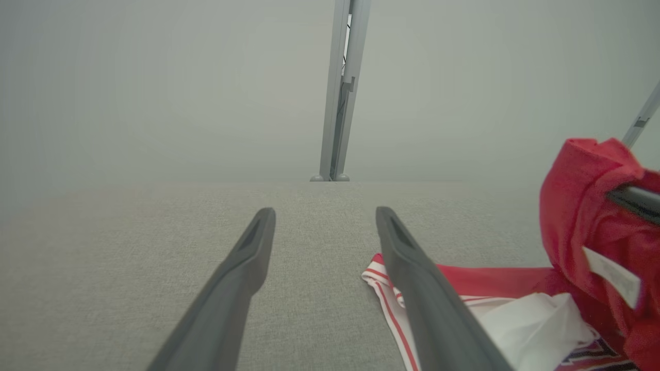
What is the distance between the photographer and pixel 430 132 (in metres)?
0.728

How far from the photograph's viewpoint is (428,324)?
0.061 m

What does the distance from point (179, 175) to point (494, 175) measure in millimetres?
971

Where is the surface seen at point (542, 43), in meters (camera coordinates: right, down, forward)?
(0.558, -0.400, 0.637)

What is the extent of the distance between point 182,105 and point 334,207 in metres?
0.488

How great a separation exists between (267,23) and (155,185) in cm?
40.7

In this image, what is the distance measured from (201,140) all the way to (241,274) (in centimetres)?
66.4

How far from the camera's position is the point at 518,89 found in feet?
2.271

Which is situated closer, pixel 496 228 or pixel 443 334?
pixel 443 334

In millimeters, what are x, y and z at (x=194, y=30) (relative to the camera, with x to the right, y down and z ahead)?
(-288, -347, 516)

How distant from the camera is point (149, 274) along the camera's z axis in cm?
22.1

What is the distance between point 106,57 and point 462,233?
757 millimetres

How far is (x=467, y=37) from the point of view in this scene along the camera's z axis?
60.9 cm

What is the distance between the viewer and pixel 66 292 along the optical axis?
19.8cm

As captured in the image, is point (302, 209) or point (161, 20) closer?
point (302, 209)

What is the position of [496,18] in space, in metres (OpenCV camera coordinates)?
(0.404, -0.432, 0.594)

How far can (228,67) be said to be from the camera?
562 mm

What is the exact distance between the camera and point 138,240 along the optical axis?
258 millimetres

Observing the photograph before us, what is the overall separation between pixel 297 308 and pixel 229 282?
0.155 meters

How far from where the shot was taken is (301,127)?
65.9 centimetres

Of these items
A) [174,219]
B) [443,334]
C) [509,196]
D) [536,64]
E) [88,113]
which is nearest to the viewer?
[443,334]

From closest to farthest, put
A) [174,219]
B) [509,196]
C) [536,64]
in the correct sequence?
1. [174,219]
2. [509,196]
3. [536,64]
